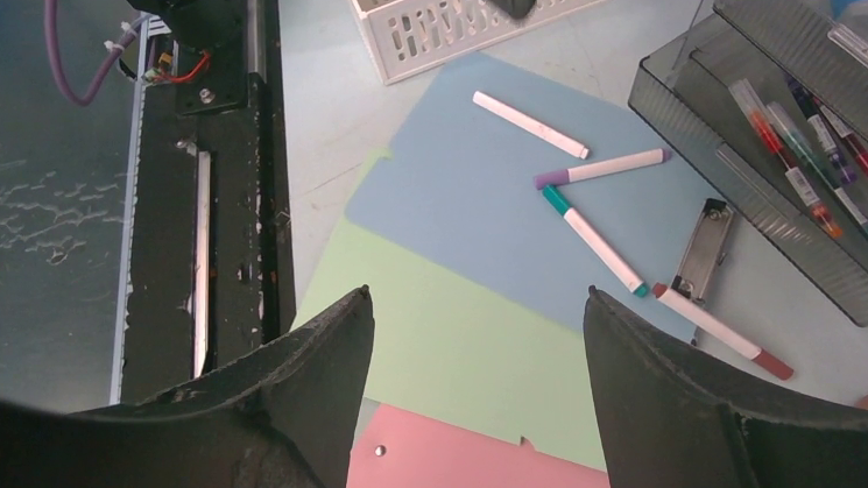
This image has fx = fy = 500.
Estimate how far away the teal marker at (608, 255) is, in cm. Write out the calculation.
Physical size: about 12.3 cm
Endpoints: (544, 188), (645, 295)
Apparent size = sqrt((645 - 544)^2 + (295 - 188)^2) = 147 px
Depth = focal length * physical size / apparent size = 500 * 12.3 / 147 = 41.8 cm
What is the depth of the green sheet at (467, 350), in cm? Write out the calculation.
Physical size: about 10.7 cm
Endpoints: (436, 418), (495, 294)
Apparent size = sqrt((495 - 436)^2 + (418 - 294)^2) = 137 px
Depth = focal length * physical size / apparent size = 500 * 10.7 / 137 = 39.1 cm
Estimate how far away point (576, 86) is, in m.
0.491
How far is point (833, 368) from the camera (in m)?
0.385
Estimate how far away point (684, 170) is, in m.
0.447
